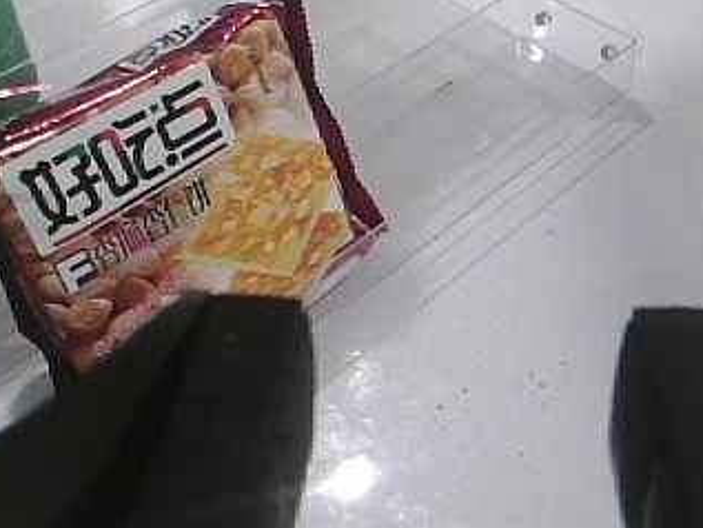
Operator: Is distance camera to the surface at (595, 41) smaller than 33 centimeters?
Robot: no
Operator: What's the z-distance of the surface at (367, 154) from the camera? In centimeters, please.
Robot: 52.9 centimeters
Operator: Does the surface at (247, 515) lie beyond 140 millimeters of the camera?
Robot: no
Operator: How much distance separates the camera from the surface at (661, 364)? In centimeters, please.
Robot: 10.0 centimeters
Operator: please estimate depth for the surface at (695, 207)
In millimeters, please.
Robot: 481 millimeters
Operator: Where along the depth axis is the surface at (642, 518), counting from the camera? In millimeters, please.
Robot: 99 millimeters
